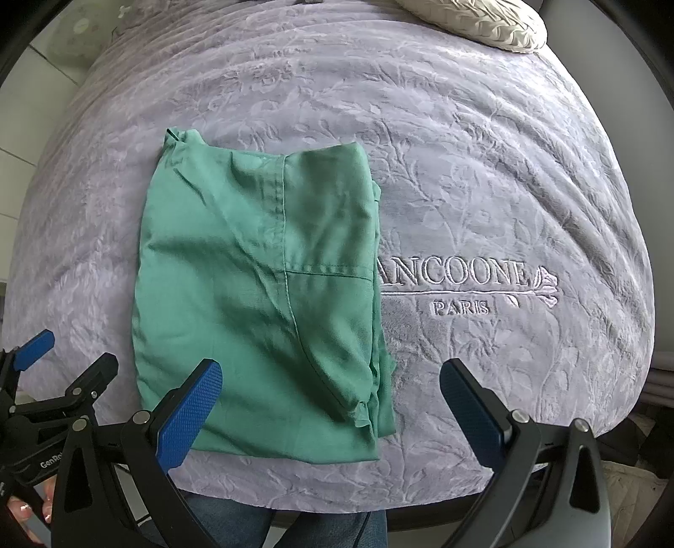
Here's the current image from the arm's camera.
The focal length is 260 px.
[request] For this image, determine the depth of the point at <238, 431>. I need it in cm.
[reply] Roughly 19.1 centimetres from the viewpoint.
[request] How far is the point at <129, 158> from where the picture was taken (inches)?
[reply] Depth: 9.8 inches.
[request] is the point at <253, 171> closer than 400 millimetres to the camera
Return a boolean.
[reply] true
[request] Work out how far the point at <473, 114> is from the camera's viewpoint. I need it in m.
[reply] 0.243 metres.
